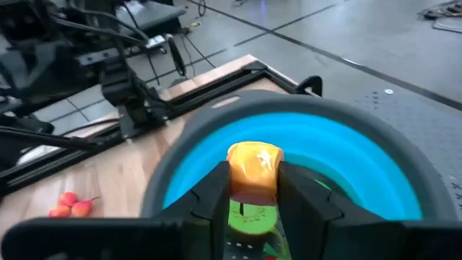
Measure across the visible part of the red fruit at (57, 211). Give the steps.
Real size ≈ 3.7 cm
Edge pixels: (50, 211), (70, 211)
Size in the image = 70 - 50 = 20 px
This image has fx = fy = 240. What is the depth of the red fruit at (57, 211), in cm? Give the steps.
Depth = focal length × real size / size in the image = 240 × 3.7 / 20 = 44.4 cm
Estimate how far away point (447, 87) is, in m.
1.95
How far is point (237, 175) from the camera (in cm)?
10.0
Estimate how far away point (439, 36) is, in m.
2.53
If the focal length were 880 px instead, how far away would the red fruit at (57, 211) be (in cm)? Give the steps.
Depth = focal length × real size / size in the image = 880 × 3.7 / 20 = 162.8 cm
